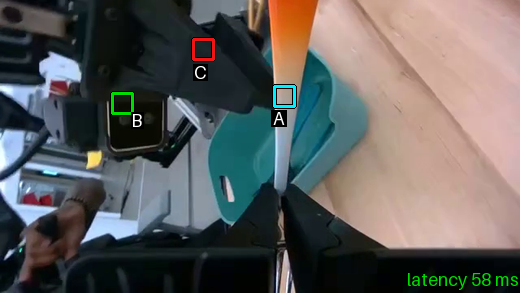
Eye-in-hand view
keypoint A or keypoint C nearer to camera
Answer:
keypoint A
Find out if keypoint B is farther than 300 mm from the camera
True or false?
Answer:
false
